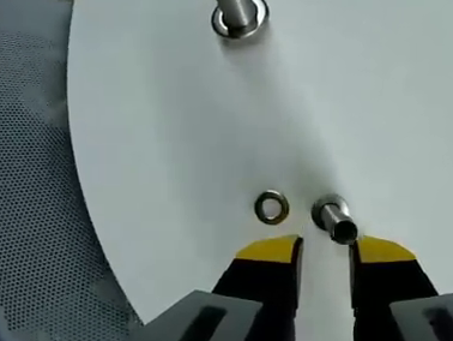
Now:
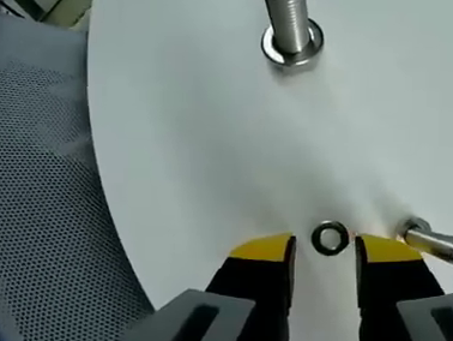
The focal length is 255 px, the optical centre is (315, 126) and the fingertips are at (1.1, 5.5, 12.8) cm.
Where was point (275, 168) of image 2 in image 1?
[218, 136]
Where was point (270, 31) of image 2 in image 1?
[219, 7]
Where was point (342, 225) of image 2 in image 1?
[284, 197]
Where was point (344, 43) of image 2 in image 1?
[295, 20]
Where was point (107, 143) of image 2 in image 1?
[82, 114]
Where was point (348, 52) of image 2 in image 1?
[298, 29]
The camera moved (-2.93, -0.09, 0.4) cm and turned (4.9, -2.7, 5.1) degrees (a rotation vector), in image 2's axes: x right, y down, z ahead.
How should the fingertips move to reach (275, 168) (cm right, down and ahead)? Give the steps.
Match in image 1: (218, 136)
Lens distortion: too large to triangulate
Depth by eye ≈ 13.4 cm
Right of the camera = (x − centre x) × depth / focal length = (275 − 315) × 13.4 / 255 = -2.1 cm
Down from the camera = (y − centre y) × depth / focal length = (168 − 126) × 13.4 / 255 = 2.2 cm
From the fingertips = (right, down, depth) − fingertips = (-2.1, 2.2, 13.4) − (1.1, 5.5, 12.8) = (-3.2, -3.3, 0.6) cm
Is that point where the fingertips would close? no
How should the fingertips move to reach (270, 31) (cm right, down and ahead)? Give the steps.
Match in image 1: (219, 7)
Lens distortion: too large to triangulate
Depth by eye ≈ 14.2 cm
Right of the camera ≈ -2.7 cm
Down from the camera ≈ -5.6 cm
From the fingertips = (right, down, depth) − fingertips = (-2.7, -5.6, 14.2) − (1.1, 5.5, 12.8) = (-3.8, -11.1, 1.4) cm
Is that point where the fingertips would close? no
